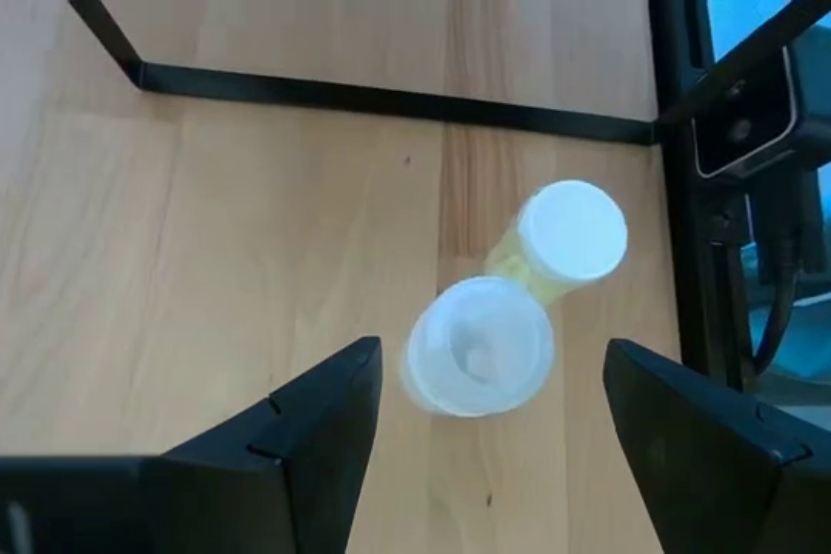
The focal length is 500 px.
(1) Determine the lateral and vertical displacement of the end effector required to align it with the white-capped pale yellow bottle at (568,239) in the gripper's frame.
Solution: 0.020 meters right; 0.023 meters up
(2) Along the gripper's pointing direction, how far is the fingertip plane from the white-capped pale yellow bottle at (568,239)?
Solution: 0.024 meters
